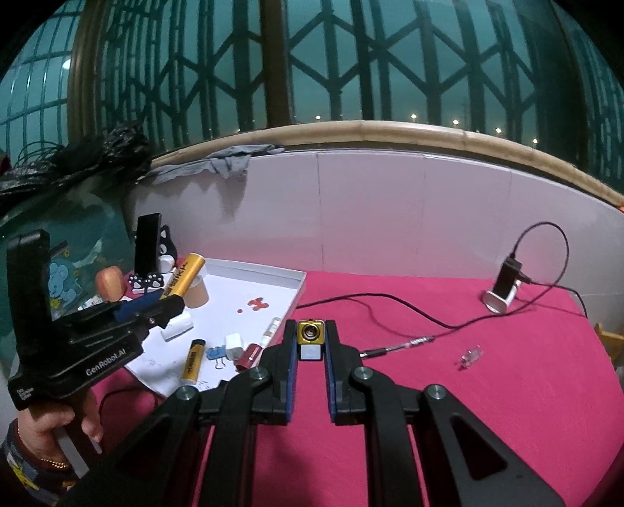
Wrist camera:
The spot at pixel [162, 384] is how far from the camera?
Approx. 27.3 centimetres
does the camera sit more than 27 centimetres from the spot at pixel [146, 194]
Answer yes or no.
Yes
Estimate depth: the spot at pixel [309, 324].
Approx. 10.6 centimetres
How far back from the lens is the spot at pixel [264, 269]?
Approx. 47.5 centimetres
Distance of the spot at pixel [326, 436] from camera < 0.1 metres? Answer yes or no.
No
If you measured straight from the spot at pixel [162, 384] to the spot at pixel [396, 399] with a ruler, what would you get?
Approx. 35.1 centimetres
